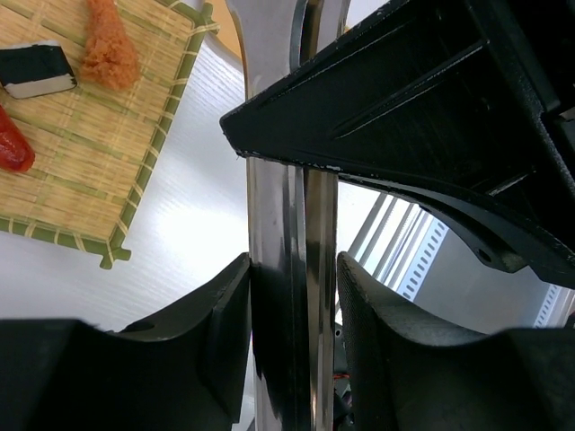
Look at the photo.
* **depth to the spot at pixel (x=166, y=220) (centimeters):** 31
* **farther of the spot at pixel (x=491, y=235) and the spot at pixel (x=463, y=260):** spot at pixel (x=463, y=260)
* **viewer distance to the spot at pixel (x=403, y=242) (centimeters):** 46
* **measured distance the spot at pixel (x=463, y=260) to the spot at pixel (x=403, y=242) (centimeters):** 13
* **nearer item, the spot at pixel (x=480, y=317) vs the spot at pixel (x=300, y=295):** spot at pixel (x=300, y=295)
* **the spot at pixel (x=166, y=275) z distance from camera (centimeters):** 31
